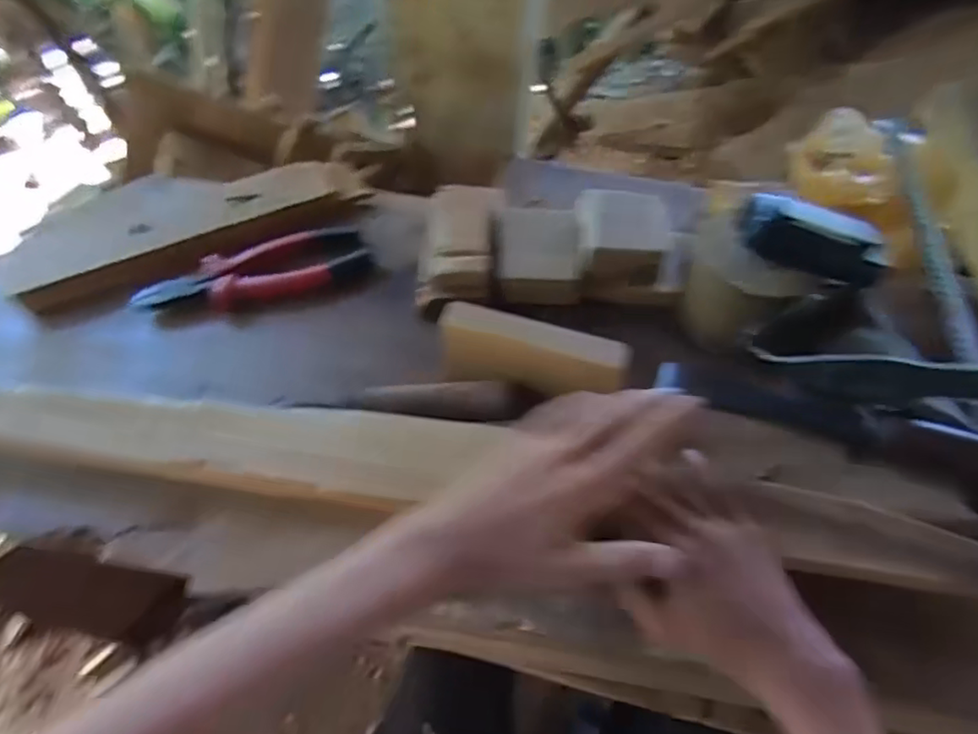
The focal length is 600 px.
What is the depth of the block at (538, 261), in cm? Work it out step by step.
Edges: (538, 208), (538, 304)
Actual span across the line of sight ≈ 7.9 cm
Span in pixels = 304 - 208 = 96 px
Distance from the camera = focal length × actual span / span in pixels = 600 × 7.9 / 96 = 49.4 cm
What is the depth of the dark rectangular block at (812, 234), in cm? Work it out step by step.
Edges: (738, 216), (887, 265)
Actual span across the line of sight ≈ 11.3 cm
Span in pixels = √((887 - 738)² + (265 - 216)²) = 157 px
Distance from the camera = focal length × actual span / span in pixels = 600 × 11.3 / 157 = 43.2 cm
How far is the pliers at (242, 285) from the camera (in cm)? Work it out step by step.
Edges: (130, 306), (366, 246)
Actual span across the line of sight ≈ 20.3 cm
Span in pixels = √((366 - 130)² + (306 - 246)²) = 244 px
Distance from the camera = focal length × actual span / span in pixels = 600 × 20.3 / 244 = 49.9 cm
